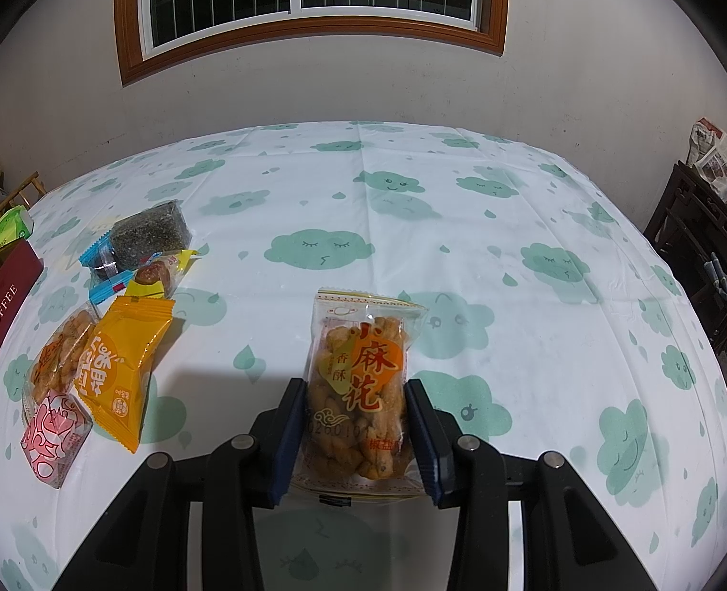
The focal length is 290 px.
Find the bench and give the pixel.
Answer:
(455, 218)

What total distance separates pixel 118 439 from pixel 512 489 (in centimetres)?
16.6

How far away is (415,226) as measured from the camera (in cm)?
21.7

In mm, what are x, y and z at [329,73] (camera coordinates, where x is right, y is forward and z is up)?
(-113, 836, 806)

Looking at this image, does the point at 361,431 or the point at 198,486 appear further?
the point at 361,431

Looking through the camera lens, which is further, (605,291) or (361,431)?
(605,291)

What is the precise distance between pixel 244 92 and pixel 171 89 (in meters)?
0.34

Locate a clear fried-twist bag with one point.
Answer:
(362, 385)

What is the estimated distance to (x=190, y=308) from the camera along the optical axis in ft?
0.51

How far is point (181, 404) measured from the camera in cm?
11.6

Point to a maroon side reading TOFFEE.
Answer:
(1,309)

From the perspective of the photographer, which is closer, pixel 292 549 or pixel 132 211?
pixel 292 549

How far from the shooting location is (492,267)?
19.0 centimetres

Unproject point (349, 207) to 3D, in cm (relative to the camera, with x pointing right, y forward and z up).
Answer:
(-1.1, 23.2, 7.2)

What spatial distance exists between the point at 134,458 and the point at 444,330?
175 mm

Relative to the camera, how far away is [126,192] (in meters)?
0.28

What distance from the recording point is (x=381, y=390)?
0.336ft

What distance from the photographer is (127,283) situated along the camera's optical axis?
16.8cm

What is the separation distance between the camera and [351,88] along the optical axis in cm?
88.2

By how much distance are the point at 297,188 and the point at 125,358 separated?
20.7 centimetres
